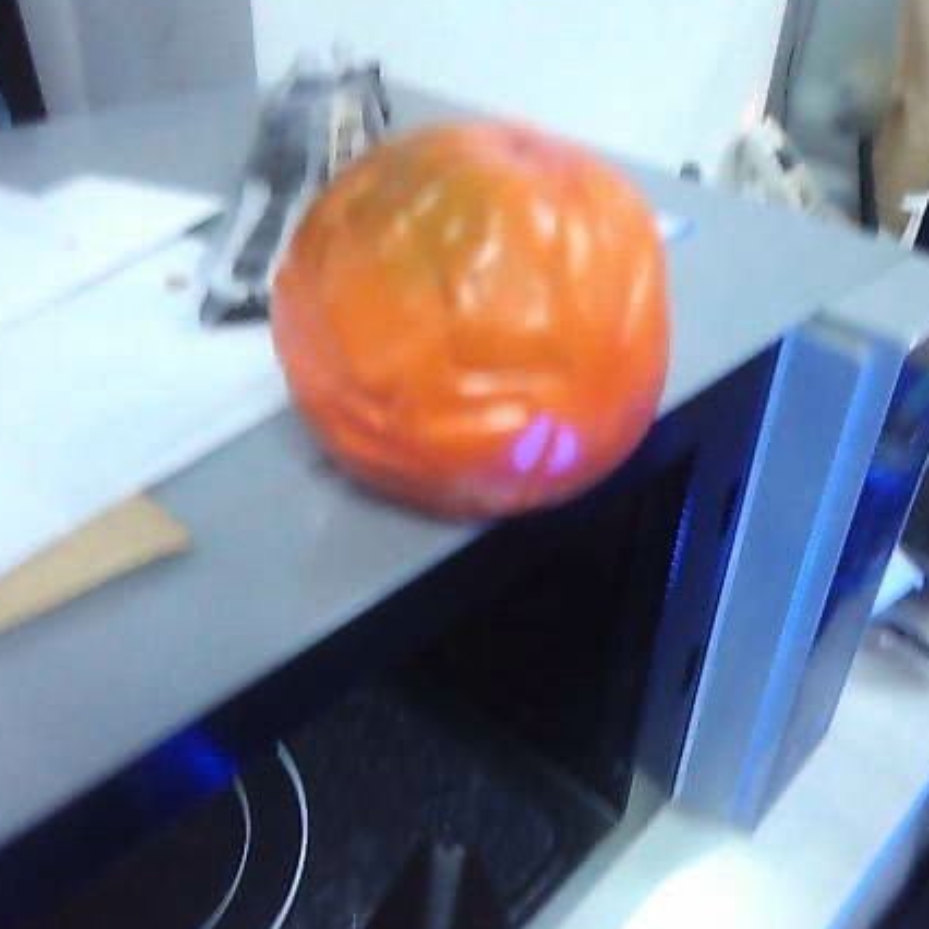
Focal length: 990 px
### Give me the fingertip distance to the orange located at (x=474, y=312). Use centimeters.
roughly 9.2 centimeters

